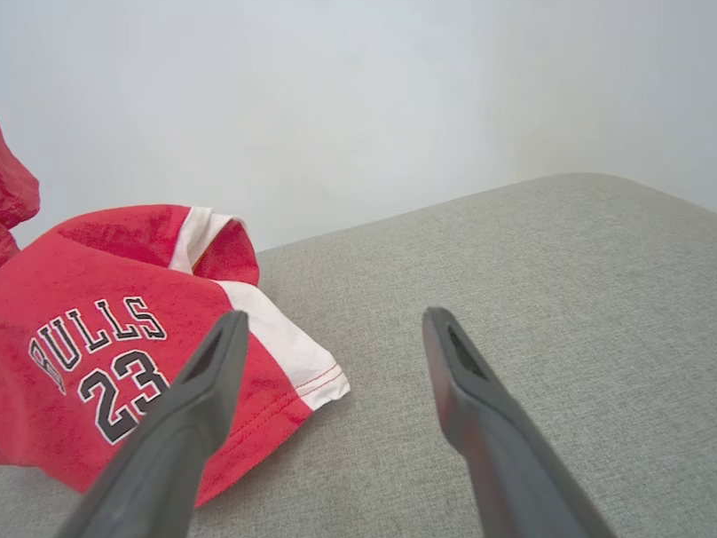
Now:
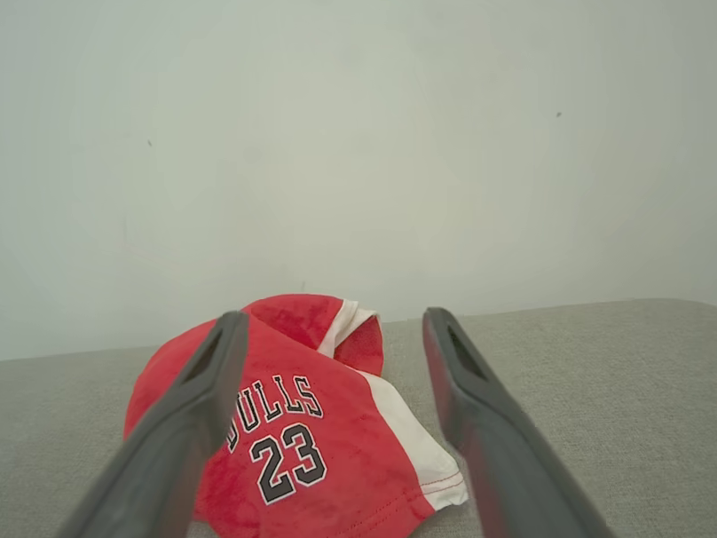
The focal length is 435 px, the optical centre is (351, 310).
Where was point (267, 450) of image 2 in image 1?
[98, 386]
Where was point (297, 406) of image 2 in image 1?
[130, 331]
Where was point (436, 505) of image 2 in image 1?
[313, 405]
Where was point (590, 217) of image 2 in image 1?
[480, 103]
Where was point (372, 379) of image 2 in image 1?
[230, 286]
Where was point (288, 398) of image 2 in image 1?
[118, 323]
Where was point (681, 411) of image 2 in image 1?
[568, 269]
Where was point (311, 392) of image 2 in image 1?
[149, 313]
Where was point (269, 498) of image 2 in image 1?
[112, 437]
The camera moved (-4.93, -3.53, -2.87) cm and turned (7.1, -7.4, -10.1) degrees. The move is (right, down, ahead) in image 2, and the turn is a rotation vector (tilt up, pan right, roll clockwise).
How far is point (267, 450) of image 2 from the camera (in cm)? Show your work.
Match in image 1: (98, 386)
Lens distortion: small
Corrected for the turn = (98, 386) rotated by (-7.1, 7.4, 10.1) degrees = (150, 396)
Shift in x = 150 − 267 = -117 px
Pixels from centre = 150 − 351 = -201 px
Depth = (focal length × move right − pixels from centre × move ahead) ÷ shift = (435 × (-4.93) − (-201) × (-2.87)) ÷ (-117) = (-2144.55 − 576.87) ÷ (-117) = -2721.42 ÷ (-117) = 23.3 cm
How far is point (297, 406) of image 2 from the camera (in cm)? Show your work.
Match in image 1: (130, 331)
Lens distortion: small
Corrected for the turn = (130, 331) rotated by (-7.1, 7.4, 10.1) degrees = (190, 350)
Shift in x = 190 − 297 = -107 px
Pixels from centre = 190 − 351 = -161 px
Depth = (focal length × move right − pixels from centre × move ahead) ÷ shift = (435 × (-4.93) − (-161) × (-2.87)) ÷ (-107) = (-2144.55 − 462.07) ÷ (-107) = -2606.62 ÷ (-107) = 24.4 cm
